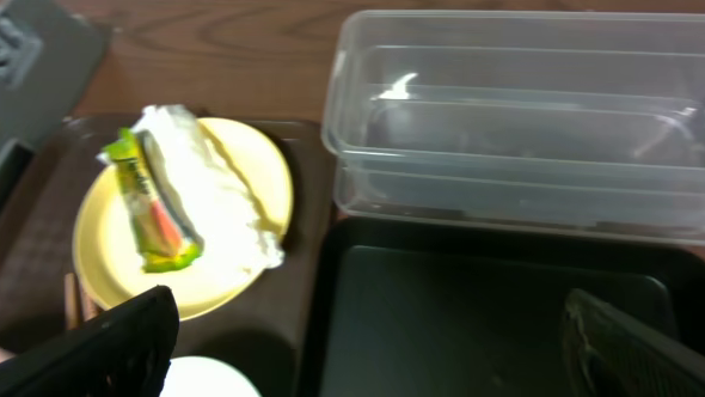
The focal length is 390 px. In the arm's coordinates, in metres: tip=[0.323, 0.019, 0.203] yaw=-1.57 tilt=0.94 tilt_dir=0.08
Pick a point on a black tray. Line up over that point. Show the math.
Black tray: at (440, 297)
Spot straight below the gripper: (392, 371)
Error right in the picture ≈ 0.037 m
Error up in the picture ≈ 0.052 m
Picture right, in the arm's axes = (cos(yaw), sin(yaw)) = (cos(-1.57), sin(-1.57)) = (0.001, -1.000)
Picture up, in the arm's axes = (-sin(yaw), cos(yaw)) = (1.000, 0.001)
Move = error right × picture right + error up × picture up = 0.037 × (0.001, -1.000) + 0.052 × (1.000, 0.001) = (0.052, -0.037) m
Goal = tip + move = (0.323, 0.019) + (0.052, -0.037) = (0.375, -0.018) m
Length of the move = √(0.052² + (-0.037)²) = 0.064 m
Lined up to begin with (within 0.02 m)? 0.064 ≥ 0.02, so no
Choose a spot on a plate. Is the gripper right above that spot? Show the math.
Plate: at (105, 255)
Spot straight below the gripper: (392, 371)
Error right in the picture ≈ -0.243 m
Error up in the picture ≈ 0.086 m
Picture right, in the arm's axes = (cos(yaw), sin(yaw)) = (cos(-1.57), sin(-1.57)) = (0.001, -1.000)
Picture up, in the arm's axes = (-sin(yaw), cos(yaw)) = (1.000, 0.001)
Move = error right × picture right + error up × picture up = -0.243 × (0.001, -1.000) + 0.086 × (1.000, 0.001) = (0.086, 0.243) m
Goal = tip + move = (0.323, 0.019) + (0.086, 0.243) = (0.409, 0.262) m
Length of the move = √(0.086² + 0.243²) = 0.258 m
Lined up (within 0.02 m)? 0.258 ≥ 0.02, so no
